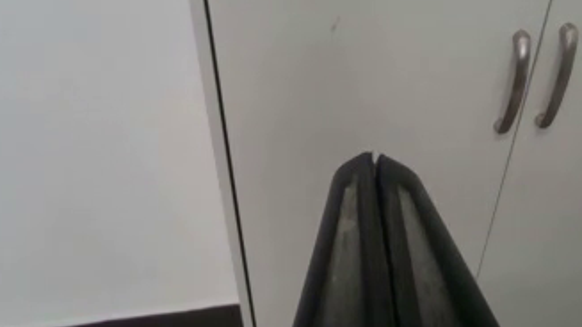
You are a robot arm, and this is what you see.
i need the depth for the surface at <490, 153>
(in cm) Looks like 51.0 centimeters.
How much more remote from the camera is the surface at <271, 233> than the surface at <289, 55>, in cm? That's about 10.7 centimeters.
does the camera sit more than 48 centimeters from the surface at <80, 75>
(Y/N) Y
